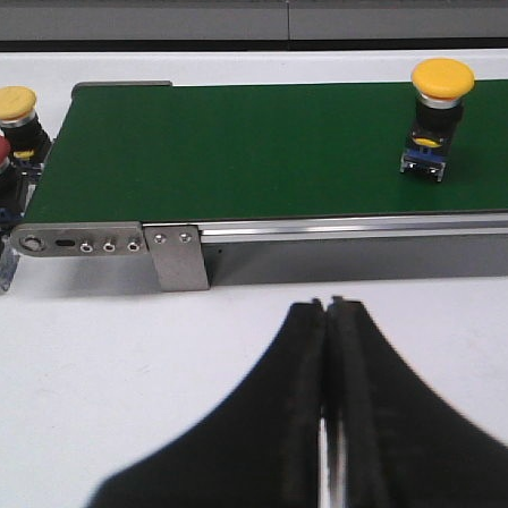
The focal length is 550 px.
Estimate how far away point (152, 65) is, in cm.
59.0
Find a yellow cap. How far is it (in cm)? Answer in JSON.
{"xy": [439, 77], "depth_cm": 33.3}
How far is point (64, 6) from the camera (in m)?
0.573
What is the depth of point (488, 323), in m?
0.386
